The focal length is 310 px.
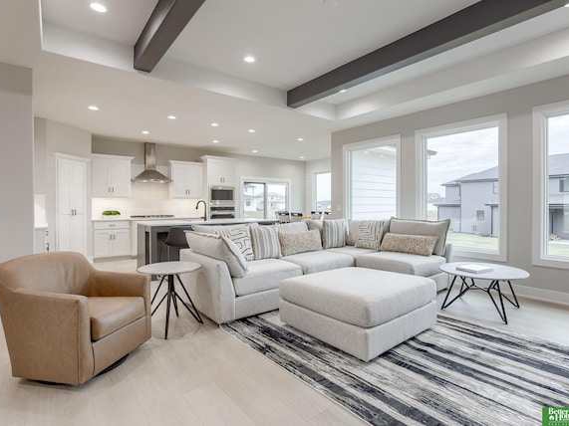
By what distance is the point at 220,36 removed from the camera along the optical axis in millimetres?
3379

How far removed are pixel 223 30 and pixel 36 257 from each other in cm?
268

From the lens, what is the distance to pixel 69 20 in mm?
3146

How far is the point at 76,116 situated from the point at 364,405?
6.16 m

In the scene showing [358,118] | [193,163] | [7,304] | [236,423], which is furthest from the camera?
[193,163]

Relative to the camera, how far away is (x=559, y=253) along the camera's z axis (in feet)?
12.3

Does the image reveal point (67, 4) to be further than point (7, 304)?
Yes

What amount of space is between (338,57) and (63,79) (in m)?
3.34

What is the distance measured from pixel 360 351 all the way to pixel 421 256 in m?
2.28

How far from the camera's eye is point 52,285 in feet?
7.91

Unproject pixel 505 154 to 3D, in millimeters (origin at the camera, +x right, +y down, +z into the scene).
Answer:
(2974, -782, 4110)

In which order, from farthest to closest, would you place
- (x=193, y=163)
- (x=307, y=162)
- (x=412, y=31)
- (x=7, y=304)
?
(x=307, y=162) → (x=193, y=163) → (x=412, y=31) → (x=7, y=304)

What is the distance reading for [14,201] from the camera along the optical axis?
11.3 feet

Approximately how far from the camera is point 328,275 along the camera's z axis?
3.06 m

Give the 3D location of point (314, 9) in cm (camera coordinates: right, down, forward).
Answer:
(28, -189, 291)

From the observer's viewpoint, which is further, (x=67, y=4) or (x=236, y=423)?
(x=67, y=4)

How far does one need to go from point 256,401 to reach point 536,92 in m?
4.68

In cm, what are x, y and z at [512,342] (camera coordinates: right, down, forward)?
(195, 111, 261)

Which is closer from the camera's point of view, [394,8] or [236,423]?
[236,423]

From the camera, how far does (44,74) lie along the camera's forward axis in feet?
12.2

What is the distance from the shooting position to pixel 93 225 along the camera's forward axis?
22.4 ft

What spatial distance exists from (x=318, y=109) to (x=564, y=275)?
415 centimetres

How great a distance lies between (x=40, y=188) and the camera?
572 centimetres
